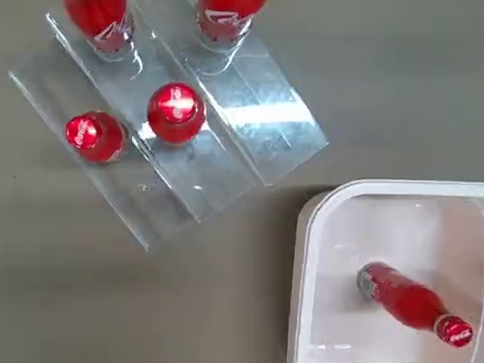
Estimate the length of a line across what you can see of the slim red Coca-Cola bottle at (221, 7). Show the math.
Real span ≈ 4.7 cm
Edges: (198, 7), (262, 7)
Apparent span = 262 - 198 = 64 px
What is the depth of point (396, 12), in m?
0.527
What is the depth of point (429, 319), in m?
0.453
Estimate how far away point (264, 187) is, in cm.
57.2
